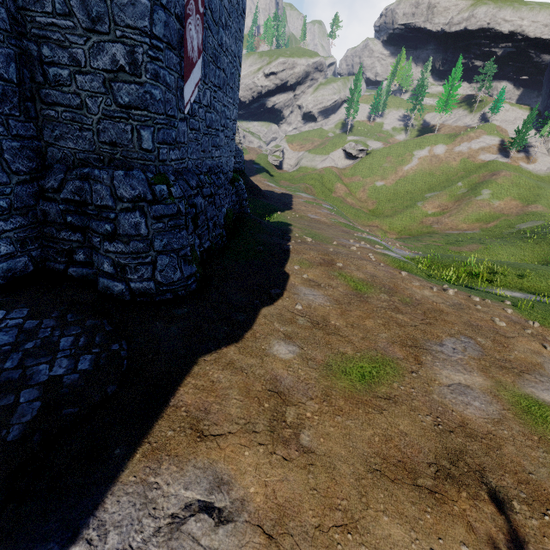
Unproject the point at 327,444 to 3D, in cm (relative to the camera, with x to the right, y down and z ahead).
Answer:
(77, 247, 400)

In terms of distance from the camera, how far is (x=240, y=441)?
12.4ft

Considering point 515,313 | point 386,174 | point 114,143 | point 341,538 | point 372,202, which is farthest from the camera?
point 386,174

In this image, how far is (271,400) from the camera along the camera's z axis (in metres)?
4.53

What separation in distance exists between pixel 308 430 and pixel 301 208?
93.6 ft

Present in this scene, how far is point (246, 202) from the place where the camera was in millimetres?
16797

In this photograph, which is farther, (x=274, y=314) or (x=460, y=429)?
(x=274, y=314)

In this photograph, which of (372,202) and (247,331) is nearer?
(247,331)

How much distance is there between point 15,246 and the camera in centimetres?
636

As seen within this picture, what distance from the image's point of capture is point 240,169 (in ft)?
108

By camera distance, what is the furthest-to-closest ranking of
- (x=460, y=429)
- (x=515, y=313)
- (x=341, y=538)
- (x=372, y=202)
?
(x=372, y=202) → (x=515, y=313) → (x=460, y=429) → (x=341, y=538)

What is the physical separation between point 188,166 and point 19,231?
471cm

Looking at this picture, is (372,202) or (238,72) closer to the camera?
(238,72)

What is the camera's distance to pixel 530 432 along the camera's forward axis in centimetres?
480

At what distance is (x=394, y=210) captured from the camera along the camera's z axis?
56031 millimetres

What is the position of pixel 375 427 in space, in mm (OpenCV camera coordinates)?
(1627, 2457, 4430)

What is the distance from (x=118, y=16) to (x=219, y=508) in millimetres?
8520

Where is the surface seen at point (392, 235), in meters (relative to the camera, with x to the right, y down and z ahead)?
(21.03, -7.01, 49.31)

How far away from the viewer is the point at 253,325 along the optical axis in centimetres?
629

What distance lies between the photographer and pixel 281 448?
381 centimetres

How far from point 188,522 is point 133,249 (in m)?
5.20

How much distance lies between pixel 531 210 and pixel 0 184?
205 feet

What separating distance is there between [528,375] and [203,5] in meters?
12.6
